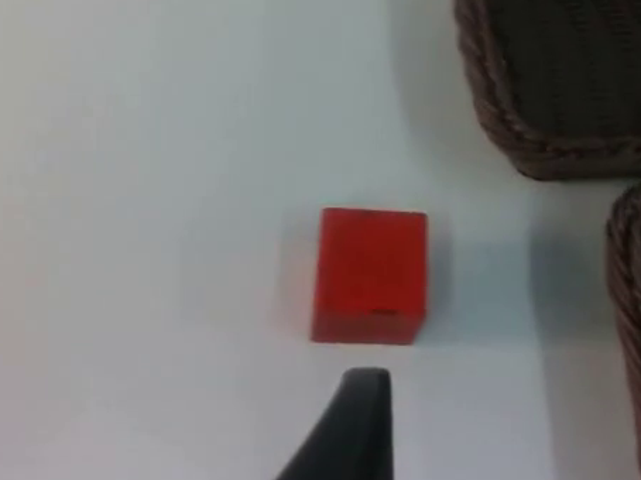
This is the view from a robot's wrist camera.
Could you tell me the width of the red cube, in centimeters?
4.7

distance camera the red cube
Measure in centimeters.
37.8

